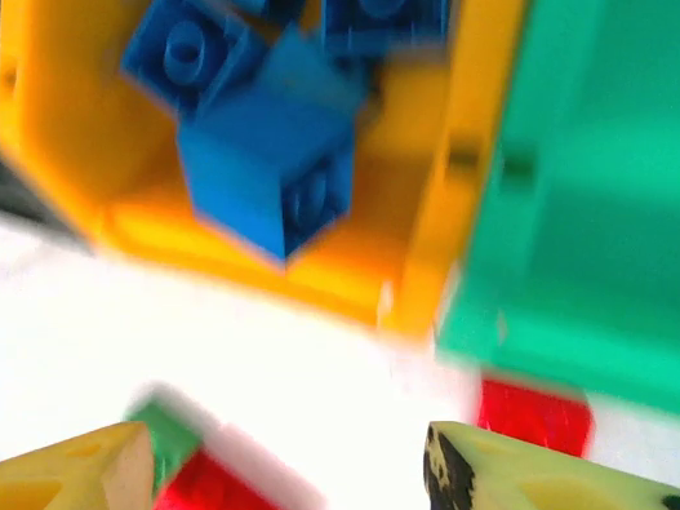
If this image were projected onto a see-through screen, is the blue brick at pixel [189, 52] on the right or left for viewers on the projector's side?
left

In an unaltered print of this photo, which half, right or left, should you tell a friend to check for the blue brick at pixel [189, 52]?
left

